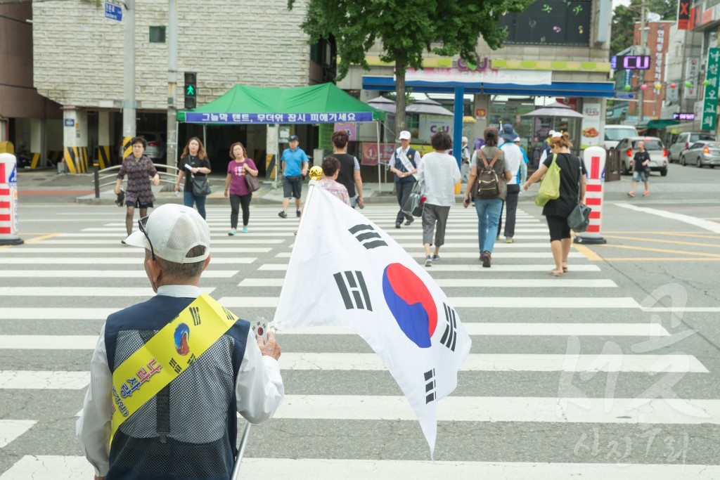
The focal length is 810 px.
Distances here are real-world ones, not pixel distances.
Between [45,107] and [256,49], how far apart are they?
1173 cm

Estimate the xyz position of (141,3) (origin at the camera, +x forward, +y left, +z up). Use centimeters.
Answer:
(3195, 862, 932)

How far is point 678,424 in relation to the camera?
5383 millimetres

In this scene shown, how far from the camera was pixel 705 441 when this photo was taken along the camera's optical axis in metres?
5.08

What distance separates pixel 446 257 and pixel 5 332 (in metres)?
6.70

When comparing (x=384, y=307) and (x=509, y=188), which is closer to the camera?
(x=384, y=307)

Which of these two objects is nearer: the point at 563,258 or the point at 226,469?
the point at 226,469

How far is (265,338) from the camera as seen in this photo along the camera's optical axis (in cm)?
288

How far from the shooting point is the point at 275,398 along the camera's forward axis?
106 inches

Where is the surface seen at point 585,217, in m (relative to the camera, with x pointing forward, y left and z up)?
(10.34, -2.88, 0.29)

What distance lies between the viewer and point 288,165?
1753 centimetres

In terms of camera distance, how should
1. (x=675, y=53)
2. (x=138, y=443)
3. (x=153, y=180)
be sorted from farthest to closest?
(x=675, y=53), (x=153, y=180), (x=138, y=443)

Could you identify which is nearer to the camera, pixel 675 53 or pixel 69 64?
pixel 69 64

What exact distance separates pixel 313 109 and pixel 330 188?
49.9ft

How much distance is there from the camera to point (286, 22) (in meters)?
31.8

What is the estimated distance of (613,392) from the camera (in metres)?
6.08

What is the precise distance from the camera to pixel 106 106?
32.7 m

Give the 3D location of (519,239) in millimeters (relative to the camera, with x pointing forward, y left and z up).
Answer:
(14812, -2927, 13)

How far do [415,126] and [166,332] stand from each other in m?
29.6

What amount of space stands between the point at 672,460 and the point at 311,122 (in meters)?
20.7

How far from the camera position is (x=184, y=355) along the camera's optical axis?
8.19 ft

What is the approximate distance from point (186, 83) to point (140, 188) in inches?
436

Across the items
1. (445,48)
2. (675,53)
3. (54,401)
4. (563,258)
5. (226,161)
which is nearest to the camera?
(54,401)
